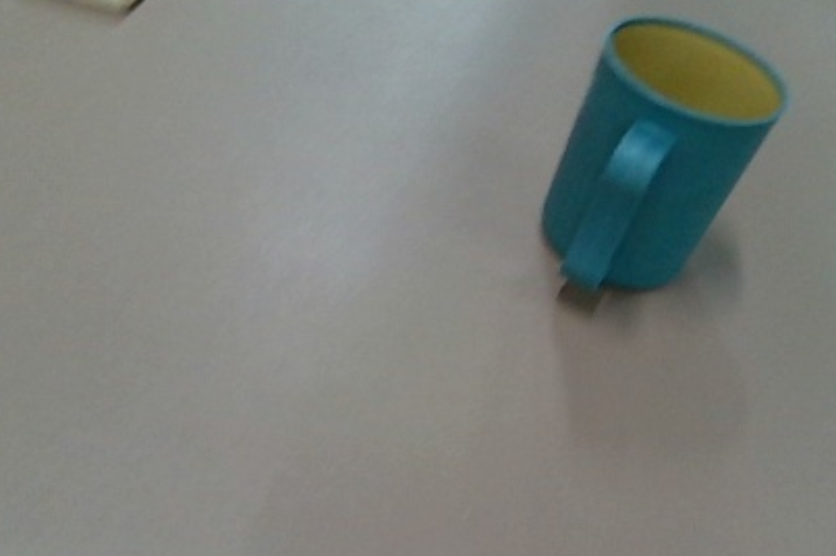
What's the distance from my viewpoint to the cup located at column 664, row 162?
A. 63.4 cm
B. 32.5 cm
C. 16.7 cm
B.
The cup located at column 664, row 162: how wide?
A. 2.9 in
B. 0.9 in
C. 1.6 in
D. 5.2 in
A.
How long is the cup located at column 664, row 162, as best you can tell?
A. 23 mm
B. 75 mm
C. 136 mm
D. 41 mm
C.
